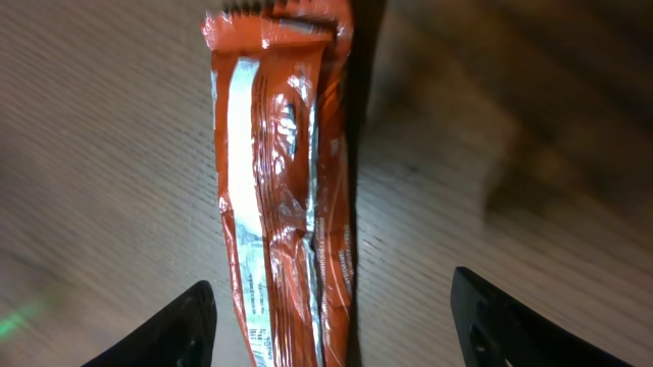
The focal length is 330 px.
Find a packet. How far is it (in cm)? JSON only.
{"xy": [280, 51], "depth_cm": 9.4}
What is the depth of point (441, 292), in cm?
12.9
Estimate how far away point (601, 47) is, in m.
0.09
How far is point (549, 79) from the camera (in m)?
0.09
